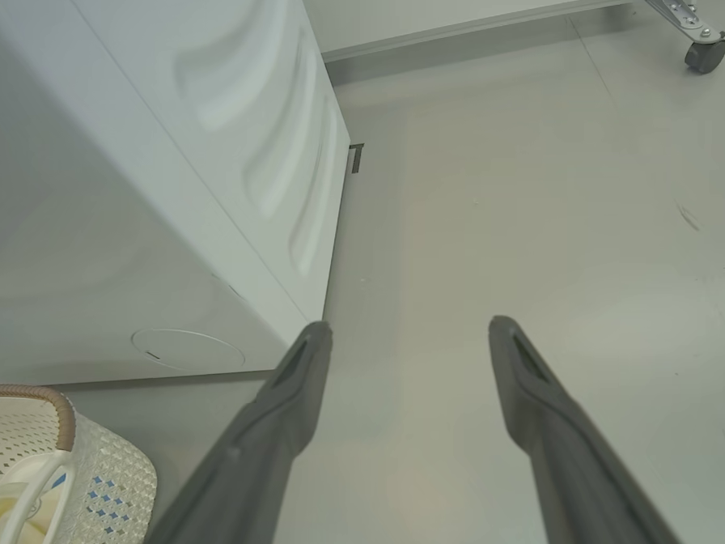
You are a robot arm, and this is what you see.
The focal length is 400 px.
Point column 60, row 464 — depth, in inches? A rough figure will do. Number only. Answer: 13
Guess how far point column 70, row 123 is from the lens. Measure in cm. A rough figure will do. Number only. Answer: 22
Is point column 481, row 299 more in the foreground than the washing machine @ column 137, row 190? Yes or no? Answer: No
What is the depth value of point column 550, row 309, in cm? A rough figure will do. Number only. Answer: 44
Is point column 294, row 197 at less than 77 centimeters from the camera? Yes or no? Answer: Yes
